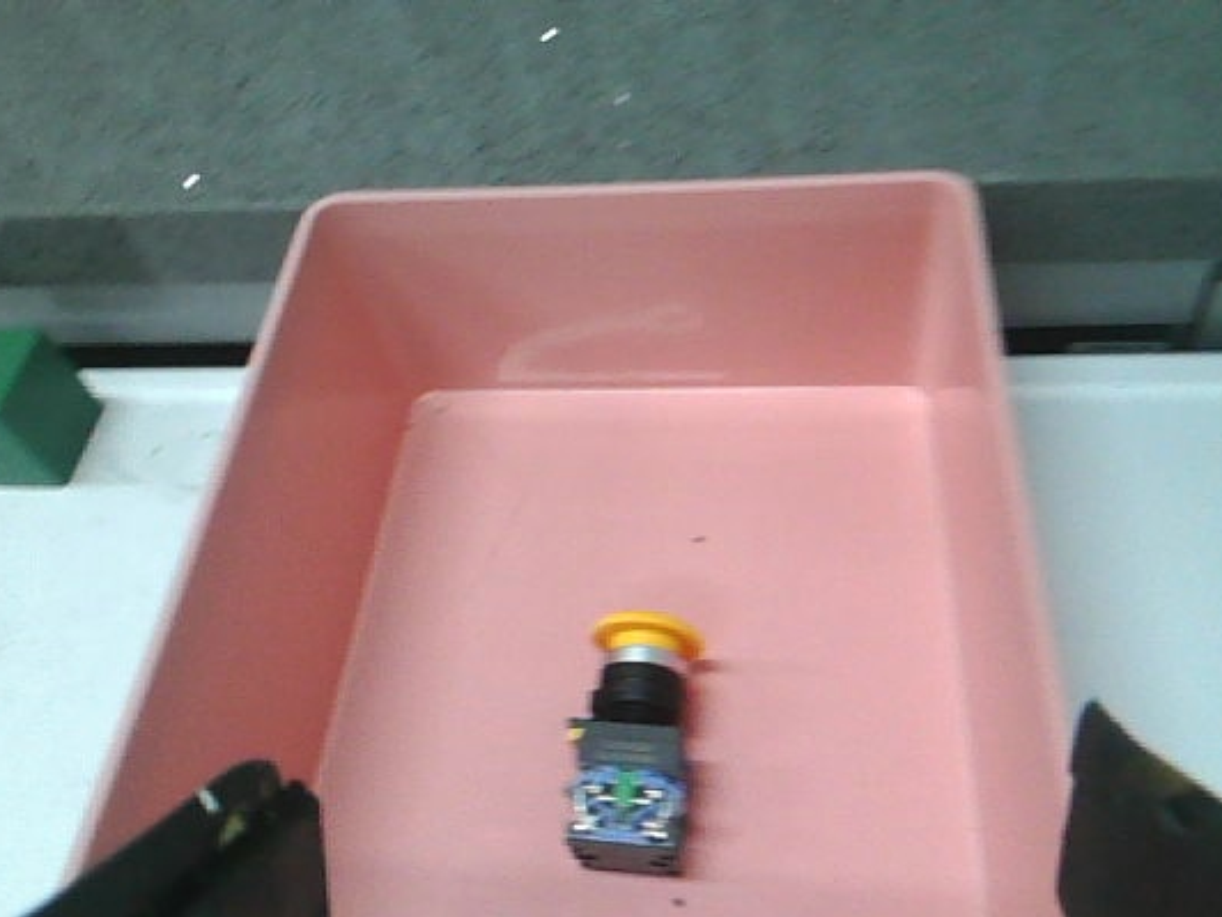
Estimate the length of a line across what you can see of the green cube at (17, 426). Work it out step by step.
True size ≈ 6.3 cm
Edge pixels: (17, 329), (17, 483)
Size in pixels = 483 − 329 = 154 px
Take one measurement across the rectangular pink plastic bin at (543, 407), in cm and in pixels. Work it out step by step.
True size ≈ 23.2 cm
Edge pixels: (153, 668), (1046, 637)
Size in pixels = √((1046 − 153)² + (668 − 637)²) = 894 px
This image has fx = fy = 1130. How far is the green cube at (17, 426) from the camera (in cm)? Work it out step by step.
Distance from the camera = focal length × true size ÷ size in pixels = 1130 × 6.3 ÷ 154 = 46.2 cm
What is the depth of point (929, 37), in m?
0.458
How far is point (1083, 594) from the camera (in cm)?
40.3
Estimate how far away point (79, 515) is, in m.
0.469
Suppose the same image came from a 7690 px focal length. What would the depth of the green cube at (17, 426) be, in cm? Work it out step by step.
Distance from the camera = focal length × true size ÷ size in pixels = 7690 × 6.3 ÷ 154 = 314.6 cm
